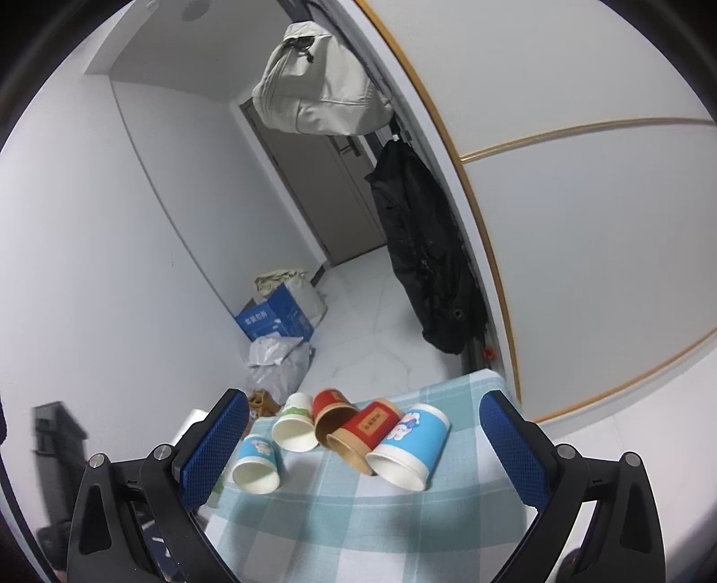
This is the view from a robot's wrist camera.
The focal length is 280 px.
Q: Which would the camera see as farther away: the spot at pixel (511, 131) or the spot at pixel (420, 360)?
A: The spot at pixel (420, 360).
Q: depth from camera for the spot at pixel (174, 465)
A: Approx. 55 millimetres.
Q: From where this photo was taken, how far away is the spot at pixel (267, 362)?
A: Approx. 1185 millimetres.
